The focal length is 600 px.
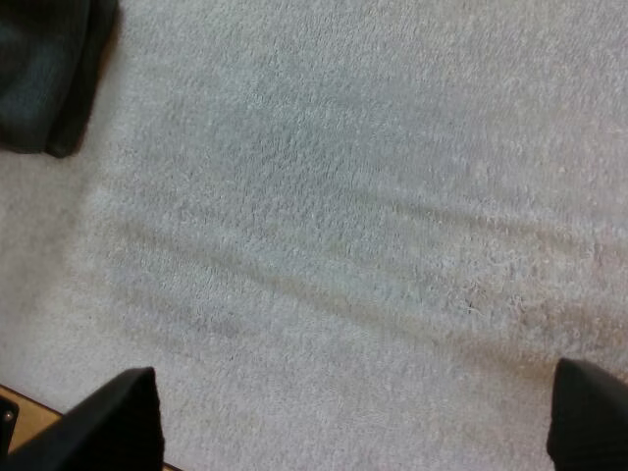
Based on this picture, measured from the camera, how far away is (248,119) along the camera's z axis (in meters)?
0.43

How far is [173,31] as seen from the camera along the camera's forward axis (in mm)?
473

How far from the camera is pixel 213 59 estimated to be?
1.486 ft

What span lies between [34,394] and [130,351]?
10.3 cm

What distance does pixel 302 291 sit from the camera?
0.40 metres

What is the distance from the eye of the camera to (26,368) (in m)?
0.50

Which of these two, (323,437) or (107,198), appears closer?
(323,437)

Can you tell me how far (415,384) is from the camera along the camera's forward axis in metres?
0.36

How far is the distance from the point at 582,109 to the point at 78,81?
380 millimetres

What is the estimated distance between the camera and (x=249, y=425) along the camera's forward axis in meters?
0.40

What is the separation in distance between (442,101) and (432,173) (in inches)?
1.78

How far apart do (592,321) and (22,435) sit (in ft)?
1.42

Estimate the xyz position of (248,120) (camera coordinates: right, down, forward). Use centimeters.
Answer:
(-5.2, -9.0, 43.2)

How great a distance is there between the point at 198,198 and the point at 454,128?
19.2cm

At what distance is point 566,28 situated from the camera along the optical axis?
346 mm

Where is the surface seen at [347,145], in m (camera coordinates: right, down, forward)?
(0.018, -0.066, 0.396)

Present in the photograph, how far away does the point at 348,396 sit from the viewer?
375 millimetres

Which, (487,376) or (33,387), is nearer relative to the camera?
(487,376)

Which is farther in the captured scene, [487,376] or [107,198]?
[107,198]

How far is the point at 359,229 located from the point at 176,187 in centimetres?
15.5

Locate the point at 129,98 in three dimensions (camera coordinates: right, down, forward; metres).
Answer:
(-0.155, -0.118, 0.484)
